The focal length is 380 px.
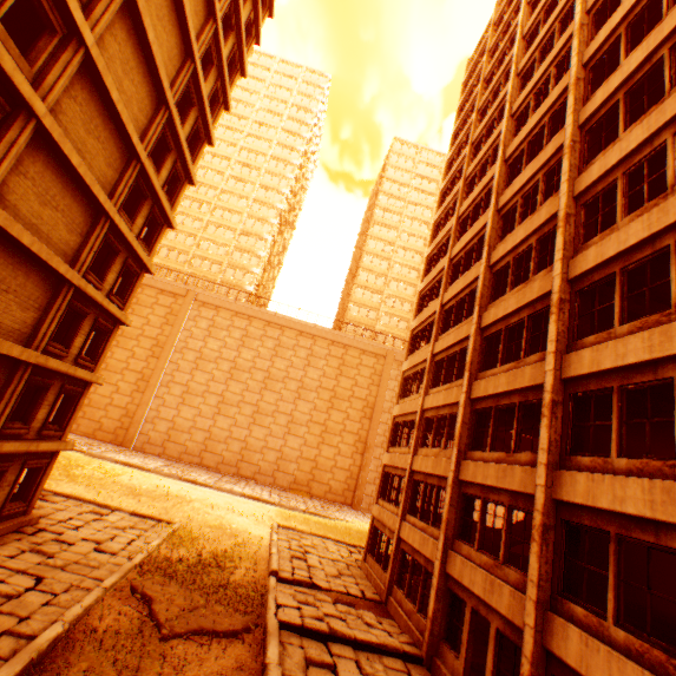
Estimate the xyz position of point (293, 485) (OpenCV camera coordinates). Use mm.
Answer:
(-4869, 15850, 41201)

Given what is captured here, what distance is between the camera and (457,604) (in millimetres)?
12232

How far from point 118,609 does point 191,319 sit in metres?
35.7

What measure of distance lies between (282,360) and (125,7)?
114 feet

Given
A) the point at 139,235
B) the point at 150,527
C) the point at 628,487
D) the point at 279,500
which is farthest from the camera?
the point at 279,500

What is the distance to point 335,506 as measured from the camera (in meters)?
39.2

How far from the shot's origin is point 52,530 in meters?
16.1

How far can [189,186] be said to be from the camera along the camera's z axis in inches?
2307

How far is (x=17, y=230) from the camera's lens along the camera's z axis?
420 inches

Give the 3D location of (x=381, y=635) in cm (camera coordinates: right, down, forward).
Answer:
(147, 1005, 1311)

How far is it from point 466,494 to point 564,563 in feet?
16.0

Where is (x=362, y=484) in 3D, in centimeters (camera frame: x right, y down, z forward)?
(269, 1604, 4206)

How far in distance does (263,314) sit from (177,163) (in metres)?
26.7

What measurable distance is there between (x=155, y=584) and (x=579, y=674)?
12476 millimetres

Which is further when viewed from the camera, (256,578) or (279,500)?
(279,500)

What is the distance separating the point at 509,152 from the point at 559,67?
154 inches

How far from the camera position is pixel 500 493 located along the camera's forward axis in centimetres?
1149

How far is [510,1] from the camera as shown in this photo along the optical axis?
1039 inches

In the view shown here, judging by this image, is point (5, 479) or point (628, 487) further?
point (5, 479)

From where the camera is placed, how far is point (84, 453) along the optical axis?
3017cm

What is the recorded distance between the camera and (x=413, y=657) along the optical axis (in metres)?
12.5

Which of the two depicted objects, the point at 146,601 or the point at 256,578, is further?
the point at 256,578

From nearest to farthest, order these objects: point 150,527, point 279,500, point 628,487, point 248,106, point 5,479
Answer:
point 628,487 → point 5,479 → point 150,527 → point 279,500 → point 248,106
